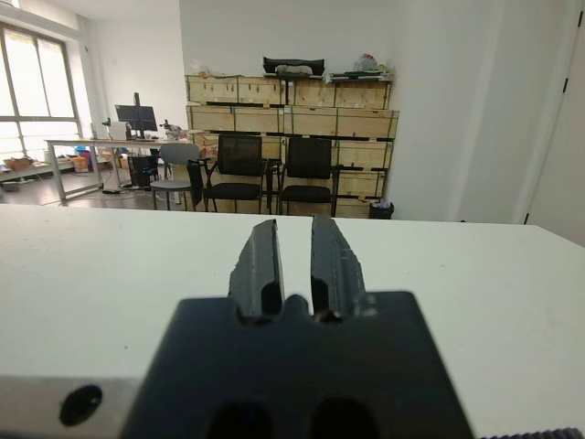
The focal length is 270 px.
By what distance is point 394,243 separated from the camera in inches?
20.68

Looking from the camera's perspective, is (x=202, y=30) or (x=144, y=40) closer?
(x=202, y=30)

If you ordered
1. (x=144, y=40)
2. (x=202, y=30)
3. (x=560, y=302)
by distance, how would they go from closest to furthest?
(x=560, y=302) < (x=202, y=30) < (x=144, y=40)

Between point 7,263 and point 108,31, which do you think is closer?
point 7,263

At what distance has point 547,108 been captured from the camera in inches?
61.30

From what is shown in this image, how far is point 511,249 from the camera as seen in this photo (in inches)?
20.94

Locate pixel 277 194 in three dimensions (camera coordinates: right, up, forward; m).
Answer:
(-0.249, 0.406, 2.721)

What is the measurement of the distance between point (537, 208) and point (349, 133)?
1683 millimetres

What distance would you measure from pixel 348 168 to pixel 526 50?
1.546 m

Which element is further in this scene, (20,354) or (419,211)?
(419,211)

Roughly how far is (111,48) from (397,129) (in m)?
4.032

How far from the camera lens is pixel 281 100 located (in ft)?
9.482

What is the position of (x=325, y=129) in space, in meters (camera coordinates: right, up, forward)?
(0.239, 1.064, 2.740)

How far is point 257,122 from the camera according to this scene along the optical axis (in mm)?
2908

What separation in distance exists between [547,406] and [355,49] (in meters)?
3.413

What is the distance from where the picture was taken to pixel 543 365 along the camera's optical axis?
243 mm

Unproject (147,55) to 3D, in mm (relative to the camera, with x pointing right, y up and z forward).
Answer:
(-2112, 2451, 3667)

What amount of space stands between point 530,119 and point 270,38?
257.5 centimetres

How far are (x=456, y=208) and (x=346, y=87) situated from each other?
5.481 feet

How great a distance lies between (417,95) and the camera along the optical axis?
2.430 m

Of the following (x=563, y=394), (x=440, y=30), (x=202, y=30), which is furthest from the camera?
(x=202, y=30)

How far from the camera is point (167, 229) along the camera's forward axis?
1.851 ft

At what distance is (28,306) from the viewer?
292 mm
